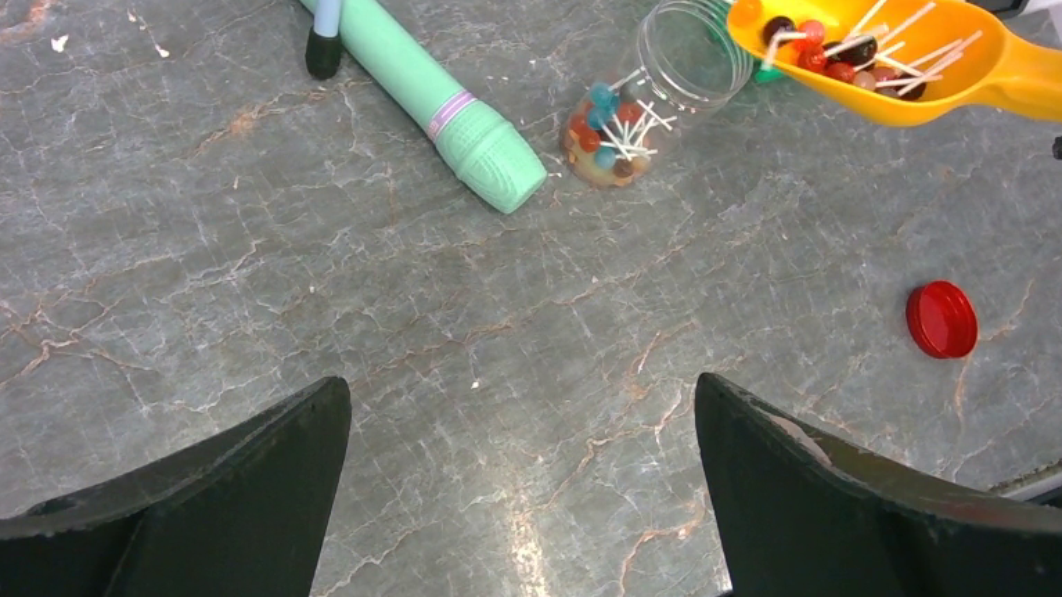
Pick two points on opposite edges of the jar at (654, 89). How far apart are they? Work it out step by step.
True size ≈ 5.6 cm
Endpoints: (621, 57), (692, 127)
Size in pixels = √((692 − 621)² + (127 − 57)²) = 100 px
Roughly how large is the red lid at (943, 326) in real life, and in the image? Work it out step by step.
True size ≈ 6.3 cm
Endpoints: (929, 283), (954, 358)
Size in pixels = √((954 − 929)² + (358 − 283)²) = 79 px
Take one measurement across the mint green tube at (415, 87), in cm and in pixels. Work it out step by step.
True size ≈ 15.0 cm
Endpoints: (341, 18), (531, 194)
Size in pixels = √((531 − 341)² + (194 − 18)²) = 259 px
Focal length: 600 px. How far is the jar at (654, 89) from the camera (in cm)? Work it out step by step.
Distance = focal length × true size ÷ size in pixels = 600 × 5.6 ÷ 100 = 33.6 cm
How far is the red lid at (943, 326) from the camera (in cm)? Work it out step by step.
Distance = focal length × true size ÷ size in pixels = 600 × 6.3 ÷ 79 = 47.8 cm
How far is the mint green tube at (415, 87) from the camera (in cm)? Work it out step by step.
Distance = focal length × true size ÷ size in pixels = 600 × 15.0 ÷ 259 = 34.7 cm
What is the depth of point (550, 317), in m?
0.376
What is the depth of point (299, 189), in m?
0.341
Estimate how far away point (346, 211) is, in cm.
34.7
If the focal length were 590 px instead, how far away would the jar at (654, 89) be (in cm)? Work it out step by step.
Distance = focal length × true size ÷ size in pixels = 590 × 5.6 ÷ 100 = 33.0 cm
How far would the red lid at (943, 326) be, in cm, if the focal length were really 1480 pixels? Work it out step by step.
Distance = focal length × true size ÷ size in pixels = 1480 × 6.3 ÷ 79 = 118.0 cm
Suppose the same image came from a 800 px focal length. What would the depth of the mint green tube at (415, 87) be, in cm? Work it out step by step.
Distance = focal length × true size ÷ size in pixels = 800 × 15.0 ÷ 259 = 46.3 cm
